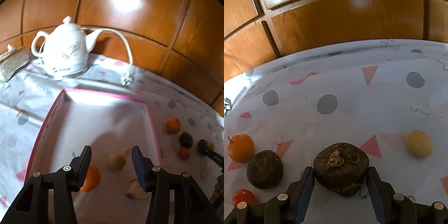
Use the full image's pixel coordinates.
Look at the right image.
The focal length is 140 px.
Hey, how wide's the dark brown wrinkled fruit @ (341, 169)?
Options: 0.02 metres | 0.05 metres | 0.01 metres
0.05 metres
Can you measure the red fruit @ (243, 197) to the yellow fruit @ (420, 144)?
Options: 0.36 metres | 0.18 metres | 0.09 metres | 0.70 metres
0.18 metres
